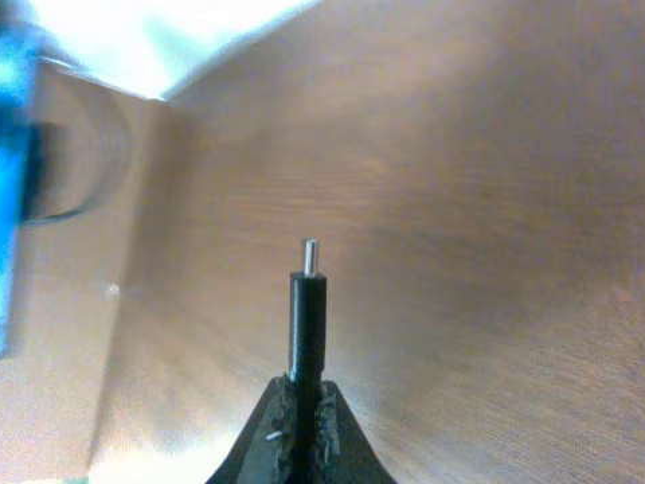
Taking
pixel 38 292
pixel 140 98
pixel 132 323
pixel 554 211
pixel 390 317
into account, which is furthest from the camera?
pixel 140 98

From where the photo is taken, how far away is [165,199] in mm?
703

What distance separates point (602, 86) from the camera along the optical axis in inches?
7.91

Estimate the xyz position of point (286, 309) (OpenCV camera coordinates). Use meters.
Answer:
(-0.031, 0.059, 0.379)

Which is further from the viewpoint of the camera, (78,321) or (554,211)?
(78,321)

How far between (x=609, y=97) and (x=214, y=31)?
526 mm

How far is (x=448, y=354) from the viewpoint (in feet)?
0.804

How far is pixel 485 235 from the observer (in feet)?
0.779

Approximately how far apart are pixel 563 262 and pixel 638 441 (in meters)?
0.076

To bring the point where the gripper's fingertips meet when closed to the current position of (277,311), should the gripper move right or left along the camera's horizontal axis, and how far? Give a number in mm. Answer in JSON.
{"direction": "left", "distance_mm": 38}

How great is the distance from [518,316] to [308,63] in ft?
0.992

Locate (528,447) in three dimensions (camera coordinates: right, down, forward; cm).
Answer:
(9.6, 9.5, 20.4)

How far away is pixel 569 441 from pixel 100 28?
73.8 cm

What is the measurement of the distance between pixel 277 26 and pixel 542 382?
433mm

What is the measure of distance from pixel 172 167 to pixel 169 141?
64mm

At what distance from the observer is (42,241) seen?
83.4cm

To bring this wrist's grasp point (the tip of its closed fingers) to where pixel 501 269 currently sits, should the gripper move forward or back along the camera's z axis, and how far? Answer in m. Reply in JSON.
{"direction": "forward", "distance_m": 0.133}

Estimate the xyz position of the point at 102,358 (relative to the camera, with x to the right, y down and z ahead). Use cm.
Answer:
(-46.4, 24.6, 90.4)

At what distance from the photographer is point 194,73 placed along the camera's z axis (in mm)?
682

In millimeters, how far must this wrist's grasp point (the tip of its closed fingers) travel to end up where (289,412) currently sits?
20

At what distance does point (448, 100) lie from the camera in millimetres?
271

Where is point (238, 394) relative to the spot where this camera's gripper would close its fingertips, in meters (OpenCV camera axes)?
(-0.080, 0.115, 0.330)

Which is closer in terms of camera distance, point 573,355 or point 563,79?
point 573,355

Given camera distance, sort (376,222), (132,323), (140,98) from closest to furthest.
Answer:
1. (376,222)
2. (132,323)
3. (140,98)

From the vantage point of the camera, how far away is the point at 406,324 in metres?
0.272

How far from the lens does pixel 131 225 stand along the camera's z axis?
2.852 feet
